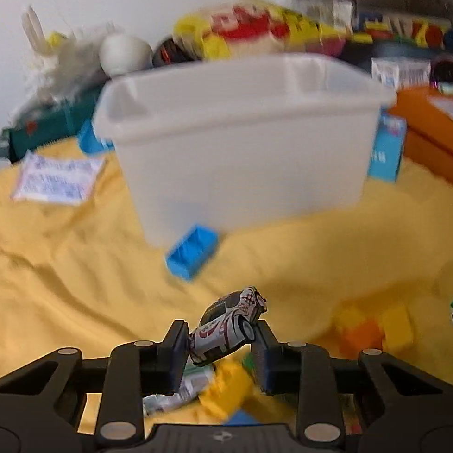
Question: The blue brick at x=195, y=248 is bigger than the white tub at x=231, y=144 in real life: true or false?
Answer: false

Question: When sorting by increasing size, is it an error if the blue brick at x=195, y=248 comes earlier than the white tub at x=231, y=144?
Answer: no

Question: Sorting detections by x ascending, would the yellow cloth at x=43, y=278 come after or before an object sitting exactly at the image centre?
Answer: before

